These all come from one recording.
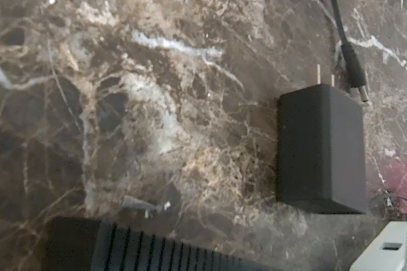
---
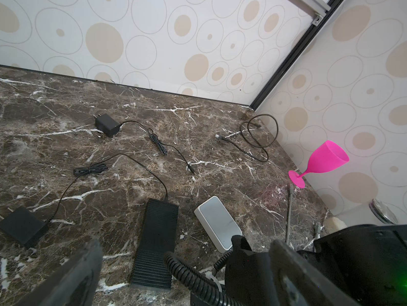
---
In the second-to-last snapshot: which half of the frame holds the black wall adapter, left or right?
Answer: Right.
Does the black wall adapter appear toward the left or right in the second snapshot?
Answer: Left.
